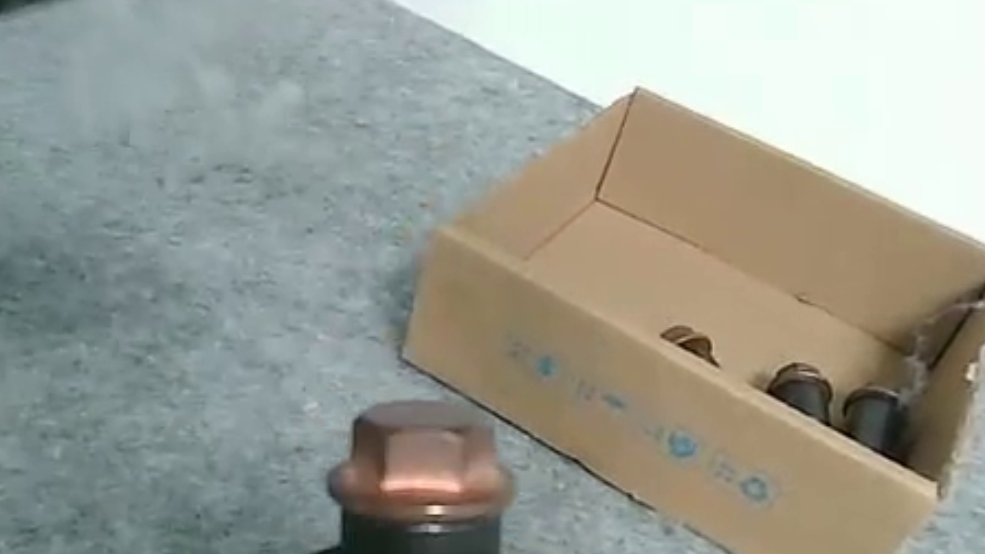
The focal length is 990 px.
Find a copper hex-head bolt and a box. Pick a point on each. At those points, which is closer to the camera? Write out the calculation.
Copper hex-head bolt: at (425, 467), depth ≈ 10.8 cm
Box: at (658, 220), depth ≈ 40.2 cm
Comparison: 10.8 < 40.2
Closer to the camera: copper hex-head bolt
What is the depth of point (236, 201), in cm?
35.7
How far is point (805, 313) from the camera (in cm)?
38.2
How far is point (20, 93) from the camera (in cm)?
37.9
